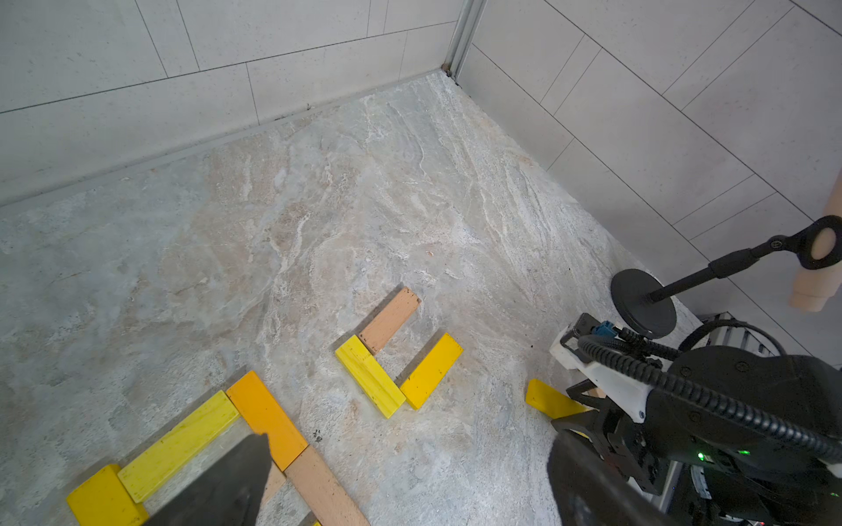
What's the physical length of the orange block @ <250, 395>, in centimetres? Leave out the unit.
9
Guess how far the yellow building block @ <355, 357> is from the lens. Report lengths in centimetres. Leave out the unit.
33
